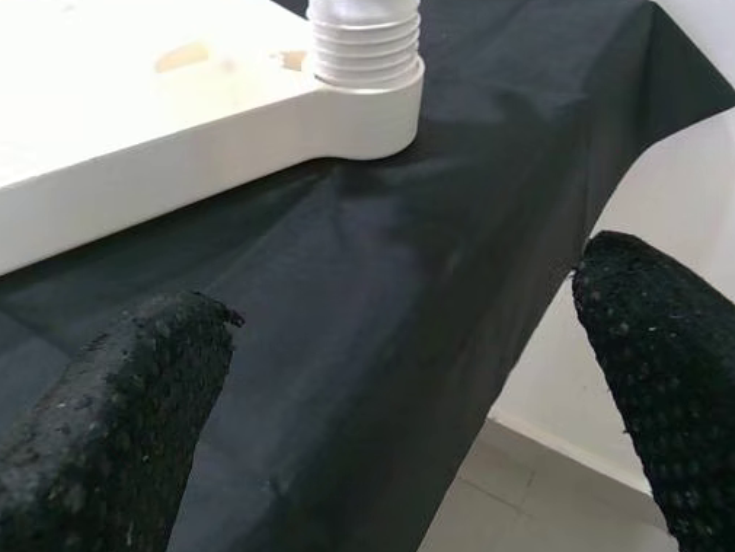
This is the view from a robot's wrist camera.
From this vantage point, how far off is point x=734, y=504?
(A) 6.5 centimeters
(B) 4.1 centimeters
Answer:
(A)
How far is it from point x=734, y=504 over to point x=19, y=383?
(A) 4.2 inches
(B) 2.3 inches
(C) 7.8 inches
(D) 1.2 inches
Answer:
(C)
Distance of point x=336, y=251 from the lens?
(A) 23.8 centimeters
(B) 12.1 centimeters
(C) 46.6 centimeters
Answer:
(A)
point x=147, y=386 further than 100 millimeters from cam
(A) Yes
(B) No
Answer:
(B)
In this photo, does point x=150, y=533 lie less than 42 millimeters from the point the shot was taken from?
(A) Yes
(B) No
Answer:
(B)
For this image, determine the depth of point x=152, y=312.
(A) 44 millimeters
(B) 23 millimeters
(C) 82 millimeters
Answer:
(C)
